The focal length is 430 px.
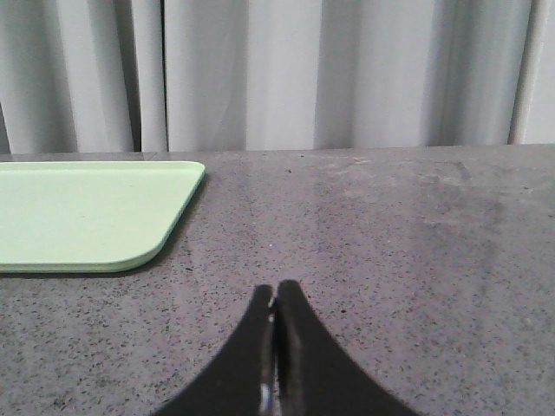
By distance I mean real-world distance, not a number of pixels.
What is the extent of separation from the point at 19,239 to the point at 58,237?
3.2 cm

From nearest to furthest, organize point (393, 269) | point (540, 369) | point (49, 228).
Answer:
point (540, 369) < point (393, 269) < point (49, 228)

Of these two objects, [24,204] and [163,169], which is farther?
[163,169]

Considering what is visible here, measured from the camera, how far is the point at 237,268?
0.330 metres

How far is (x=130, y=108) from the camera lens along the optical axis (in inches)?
26.44

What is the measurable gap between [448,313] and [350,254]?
9.3cm

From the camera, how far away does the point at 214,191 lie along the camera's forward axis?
49.2 centimetres

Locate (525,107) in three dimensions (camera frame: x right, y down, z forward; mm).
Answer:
(370, -133, 638)

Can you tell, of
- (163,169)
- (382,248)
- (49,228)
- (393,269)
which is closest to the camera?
(393,269)

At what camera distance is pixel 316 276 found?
0.316 m

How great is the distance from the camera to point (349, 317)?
27.0cm

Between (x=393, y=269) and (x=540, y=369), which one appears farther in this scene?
(x=393, y=269)

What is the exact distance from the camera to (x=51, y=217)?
1.376ft

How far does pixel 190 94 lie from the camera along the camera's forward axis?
0.636 metres

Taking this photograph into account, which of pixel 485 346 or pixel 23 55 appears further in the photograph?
pixel 23 55

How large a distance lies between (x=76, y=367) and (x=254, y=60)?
49.1cm

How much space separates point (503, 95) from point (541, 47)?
0.253 ft

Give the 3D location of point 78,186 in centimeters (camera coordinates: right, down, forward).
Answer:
(-23.1, -1.3, 50.6)

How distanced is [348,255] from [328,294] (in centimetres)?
6.0

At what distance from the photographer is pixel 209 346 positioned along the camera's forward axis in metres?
0.248

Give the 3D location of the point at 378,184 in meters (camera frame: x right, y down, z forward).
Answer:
(0.122, -0.016, 0.502)

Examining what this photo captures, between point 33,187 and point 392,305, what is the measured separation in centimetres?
43.1

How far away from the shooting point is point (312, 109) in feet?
2.118
